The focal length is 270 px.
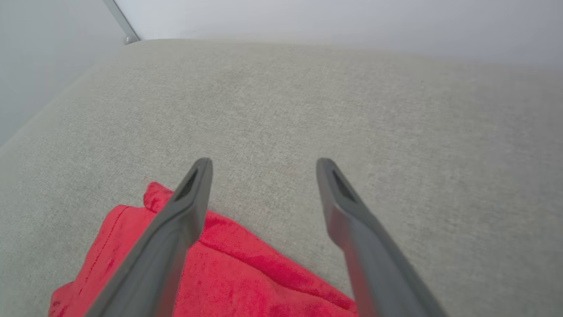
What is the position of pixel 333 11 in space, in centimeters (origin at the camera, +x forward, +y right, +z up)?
(52.4, 10.3, 29.4)

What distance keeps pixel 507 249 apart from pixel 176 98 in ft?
1.27

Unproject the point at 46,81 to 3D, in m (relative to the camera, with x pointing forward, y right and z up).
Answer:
(0.699, -0.689, 0.224)

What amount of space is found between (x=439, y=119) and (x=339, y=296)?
7.55 inches

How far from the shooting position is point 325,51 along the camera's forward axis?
396 mm

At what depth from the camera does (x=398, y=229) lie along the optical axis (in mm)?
207

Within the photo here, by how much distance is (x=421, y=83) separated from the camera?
30.4 centimetres

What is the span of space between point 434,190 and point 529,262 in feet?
0.24

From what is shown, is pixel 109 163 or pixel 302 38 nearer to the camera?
pixel 109 163

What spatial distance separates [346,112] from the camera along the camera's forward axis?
291mm

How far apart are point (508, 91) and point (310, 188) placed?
23.0cm

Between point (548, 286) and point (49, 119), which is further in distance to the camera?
point (49, 119)

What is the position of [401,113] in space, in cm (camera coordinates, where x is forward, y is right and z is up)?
(27.8, 12.2, 4.6)

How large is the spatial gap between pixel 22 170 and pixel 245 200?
1.196 feet

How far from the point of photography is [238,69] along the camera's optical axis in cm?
39.0

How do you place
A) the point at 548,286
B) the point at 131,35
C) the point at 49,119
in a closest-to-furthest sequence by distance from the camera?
the point at 548,286 < the point at 49,119 < the point at 131,35

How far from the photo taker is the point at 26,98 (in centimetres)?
66.7

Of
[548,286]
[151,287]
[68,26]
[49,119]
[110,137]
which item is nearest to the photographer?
[151,287]

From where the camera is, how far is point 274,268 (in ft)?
0.63

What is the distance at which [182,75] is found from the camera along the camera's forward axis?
16.24 inches

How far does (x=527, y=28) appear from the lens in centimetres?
41.3

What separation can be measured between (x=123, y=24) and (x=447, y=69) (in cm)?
98.3
